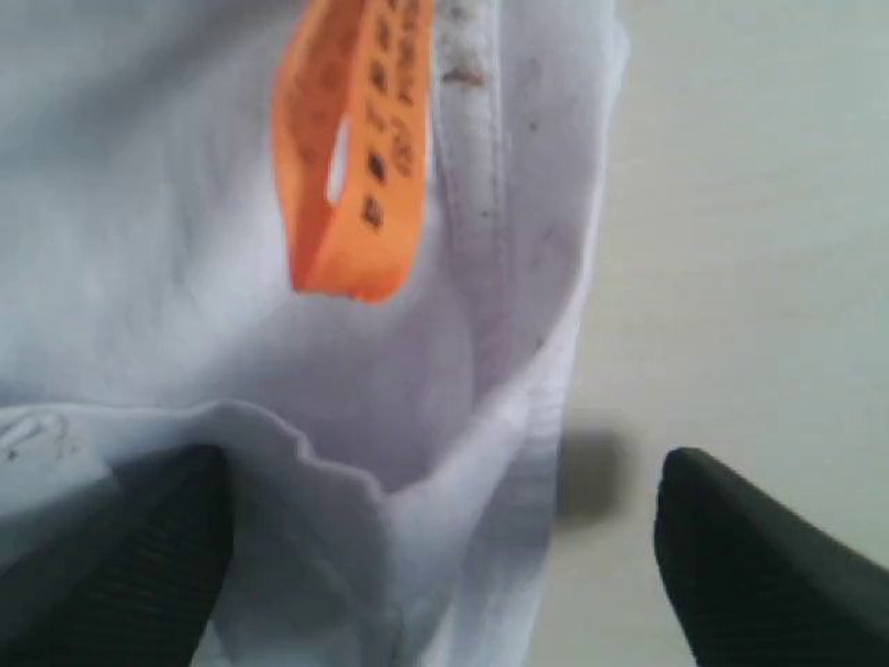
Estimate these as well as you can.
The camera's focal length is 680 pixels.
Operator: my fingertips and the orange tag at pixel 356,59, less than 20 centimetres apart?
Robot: yes
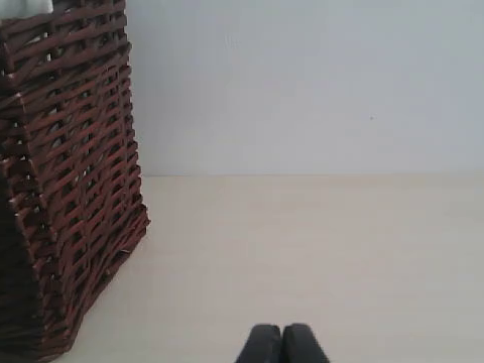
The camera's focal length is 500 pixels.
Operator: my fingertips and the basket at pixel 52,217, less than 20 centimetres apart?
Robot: no
